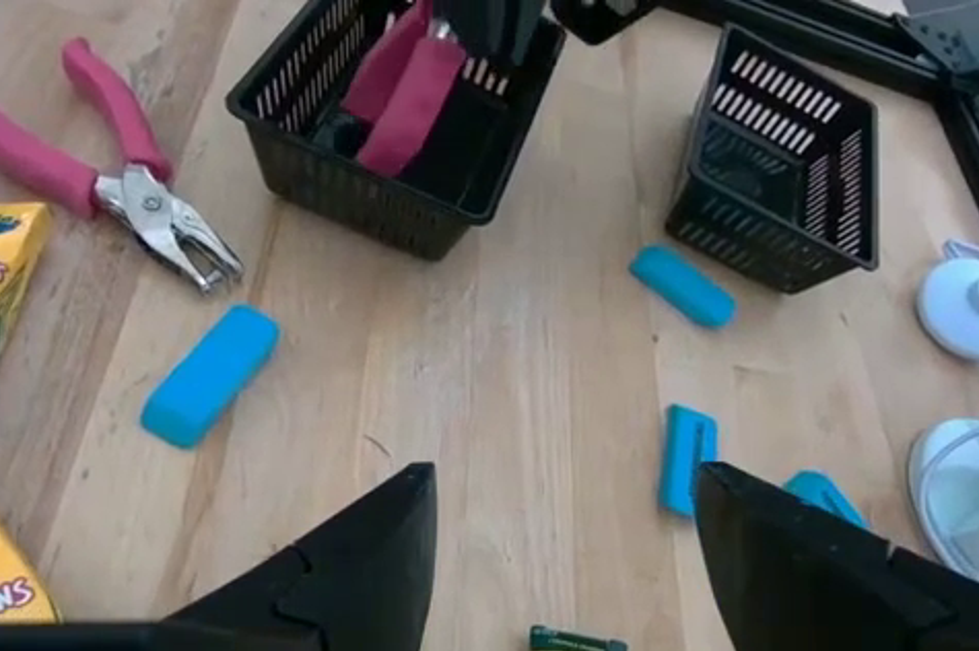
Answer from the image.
**If we only count the gripper's forward direction, how far is the red handles seen at column 400, row 93 from the fingertips in m?**
Roughly 0.198 meters ahead of the tips.

**How far vertically does the red handles seen at column 400, row 93 sit from the gripper's forward line, in the gripper's own frame in m?**
Offset is 0.066 meters up.

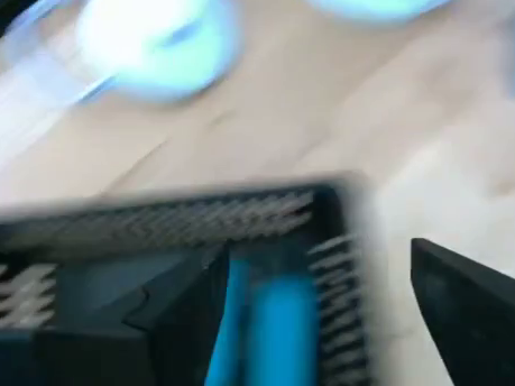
**If we only count the gripper's forward direction, how far is the light-blue block seen at column 281, row 318 from the fingertips in m?**
Roughly 0.027 meters ahead of the tips.

**How far vertically does the light-blue block seen at column 281, row 318 sit from the gripper's forward line, in the gripper's own frame in m?**
Offset is 0.047 meters down.

